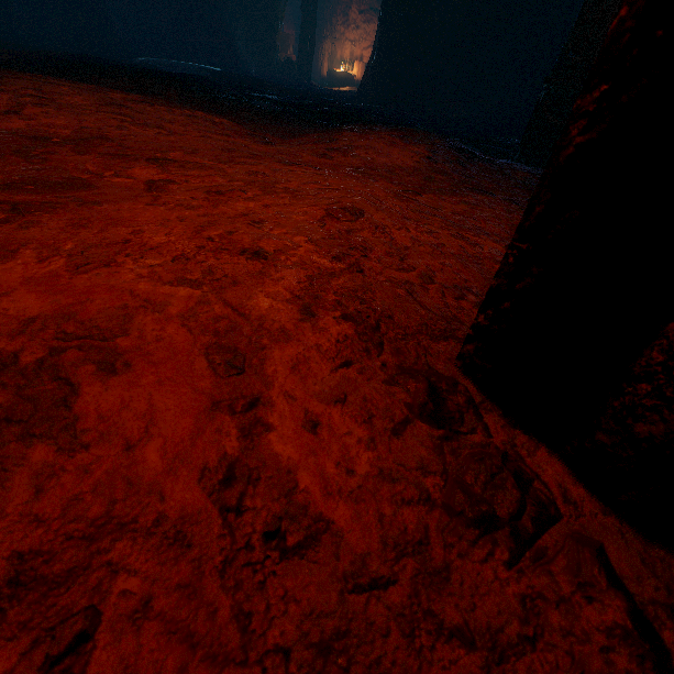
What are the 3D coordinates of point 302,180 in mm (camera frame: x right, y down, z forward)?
(-170, -776, 1754)

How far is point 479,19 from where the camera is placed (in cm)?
667

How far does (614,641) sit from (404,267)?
3.01 ft

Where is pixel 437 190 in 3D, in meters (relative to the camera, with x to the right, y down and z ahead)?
(0.64, -0.93, 2.27)

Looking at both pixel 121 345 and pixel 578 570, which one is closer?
pixel 578 570

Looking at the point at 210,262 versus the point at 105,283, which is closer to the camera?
the point at 105,283

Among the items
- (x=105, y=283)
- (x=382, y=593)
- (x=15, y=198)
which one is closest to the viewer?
(x=382, y=593)

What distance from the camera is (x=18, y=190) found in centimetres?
120

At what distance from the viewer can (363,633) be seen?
15.4 inches

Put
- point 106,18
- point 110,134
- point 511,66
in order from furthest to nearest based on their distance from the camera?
point 106,18
point 511,66
point 110,134

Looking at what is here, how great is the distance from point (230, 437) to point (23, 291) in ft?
1.82

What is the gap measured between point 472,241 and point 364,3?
19534 millimetres

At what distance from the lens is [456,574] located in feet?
1.50

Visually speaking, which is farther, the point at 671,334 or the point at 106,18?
the point at 106,18

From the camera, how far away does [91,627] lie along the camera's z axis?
368 millimetres

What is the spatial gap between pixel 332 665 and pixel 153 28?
13.7 meters

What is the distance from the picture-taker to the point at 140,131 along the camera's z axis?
2173 millimetres

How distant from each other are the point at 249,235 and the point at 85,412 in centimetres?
73

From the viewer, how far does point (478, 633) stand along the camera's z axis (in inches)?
15.9

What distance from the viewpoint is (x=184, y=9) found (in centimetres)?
927

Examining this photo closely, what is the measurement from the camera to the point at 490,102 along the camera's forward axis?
7.31 m

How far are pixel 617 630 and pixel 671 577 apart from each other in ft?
0.56

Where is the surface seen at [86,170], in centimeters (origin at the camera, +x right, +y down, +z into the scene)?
(-107, -70, 148)
